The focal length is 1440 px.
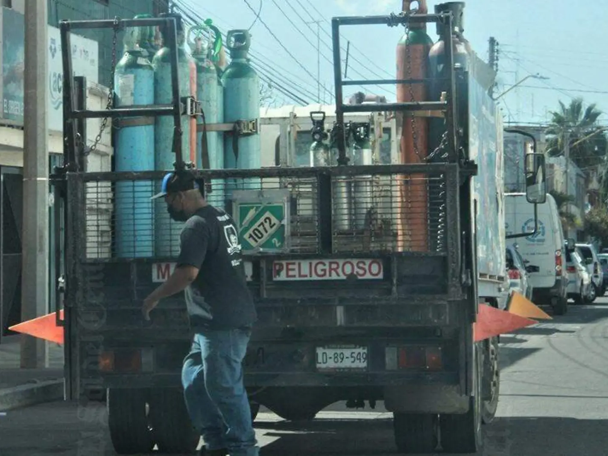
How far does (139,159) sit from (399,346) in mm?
2091

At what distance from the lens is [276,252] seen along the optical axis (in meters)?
8.69

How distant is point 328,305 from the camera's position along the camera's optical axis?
8595 millimetres

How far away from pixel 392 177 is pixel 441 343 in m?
1.04

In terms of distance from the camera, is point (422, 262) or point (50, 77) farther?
point (50, 77)

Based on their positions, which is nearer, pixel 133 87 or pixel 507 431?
pixel 133 87

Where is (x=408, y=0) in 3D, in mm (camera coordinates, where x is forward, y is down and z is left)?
(9849, -1561, -718)

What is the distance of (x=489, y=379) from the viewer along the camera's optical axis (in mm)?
11072

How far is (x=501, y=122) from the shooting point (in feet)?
41.3

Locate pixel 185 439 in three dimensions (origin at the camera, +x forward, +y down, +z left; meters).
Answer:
(9.67, 1.43, 0.79)

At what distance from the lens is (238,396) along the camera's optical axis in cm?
809

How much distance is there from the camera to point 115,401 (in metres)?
9.44

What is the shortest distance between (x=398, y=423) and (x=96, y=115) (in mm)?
2791

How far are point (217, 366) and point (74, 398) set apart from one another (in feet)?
4.45

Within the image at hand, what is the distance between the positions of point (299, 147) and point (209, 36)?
1.50 meters

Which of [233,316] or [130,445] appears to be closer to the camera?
[233,316]

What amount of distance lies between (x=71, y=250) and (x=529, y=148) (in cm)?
726

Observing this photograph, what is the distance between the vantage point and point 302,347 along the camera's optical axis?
871cm

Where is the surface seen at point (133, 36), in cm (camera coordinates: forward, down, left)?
(949, -127, 113)

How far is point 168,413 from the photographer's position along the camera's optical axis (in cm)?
953

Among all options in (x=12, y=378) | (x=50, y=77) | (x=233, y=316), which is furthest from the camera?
(x=50, y=77)

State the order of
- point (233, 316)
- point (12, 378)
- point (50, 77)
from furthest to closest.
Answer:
point (50, 77), point (12, 378), point (233, 316)

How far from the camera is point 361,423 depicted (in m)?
11.9
